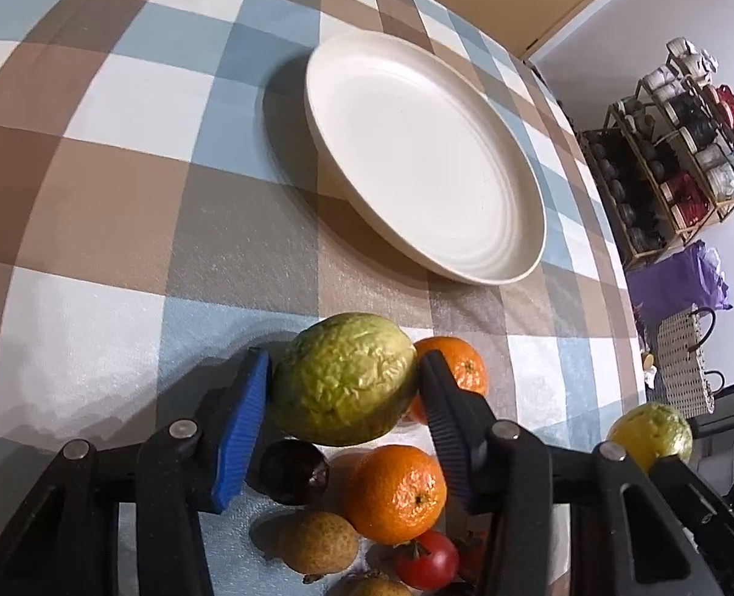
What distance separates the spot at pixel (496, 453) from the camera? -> I'd say 0.079 m.
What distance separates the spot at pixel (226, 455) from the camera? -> I'd say 0.074 m.
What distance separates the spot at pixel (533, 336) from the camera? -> I'd say 0.247 m.
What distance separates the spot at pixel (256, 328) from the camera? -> I'd say 0.145 m.
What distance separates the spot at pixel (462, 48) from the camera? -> I'd say 0.371 m.
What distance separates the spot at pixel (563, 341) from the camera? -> I'd say 0.269 m.
